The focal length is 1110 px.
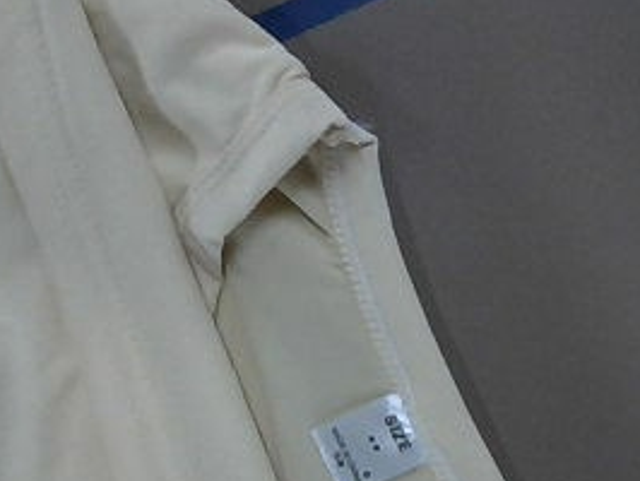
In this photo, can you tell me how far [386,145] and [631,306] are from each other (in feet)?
0.25

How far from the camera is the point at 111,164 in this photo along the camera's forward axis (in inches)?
12.19

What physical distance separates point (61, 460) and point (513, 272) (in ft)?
0.44

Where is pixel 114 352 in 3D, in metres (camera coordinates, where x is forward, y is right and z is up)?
(0.315, -0.056, -0.030)

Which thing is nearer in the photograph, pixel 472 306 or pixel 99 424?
pixel 472 306

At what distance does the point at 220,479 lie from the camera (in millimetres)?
309

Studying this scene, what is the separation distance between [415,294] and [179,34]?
0.10m

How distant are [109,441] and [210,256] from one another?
0.06 metres

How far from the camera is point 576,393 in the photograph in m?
0.29

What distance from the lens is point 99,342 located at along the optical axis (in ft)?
1.04

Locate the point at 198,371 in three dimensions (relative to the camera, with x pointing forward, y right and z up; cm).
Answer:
(30.9, -3.3, -3.5)

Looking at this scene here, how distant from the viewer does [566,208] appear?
28.7 centimetres

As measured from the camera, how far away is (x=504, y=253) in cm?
29.2

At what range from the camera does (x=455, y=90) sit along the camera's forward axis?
0.29 metres

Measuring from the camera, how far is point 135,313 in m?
0.31

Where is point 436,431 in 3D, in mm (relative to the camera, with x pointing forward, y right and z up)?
(298, 31, -50)

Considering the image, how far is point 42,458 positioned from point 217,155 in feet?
0.32

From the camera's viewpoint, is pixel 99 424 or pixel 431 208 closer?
pixel 431 208

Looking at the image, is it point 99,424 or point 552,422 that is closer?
point 552,422

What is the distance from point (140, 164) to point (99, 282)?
0.04 meters

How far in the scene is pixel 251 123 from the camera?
298mm
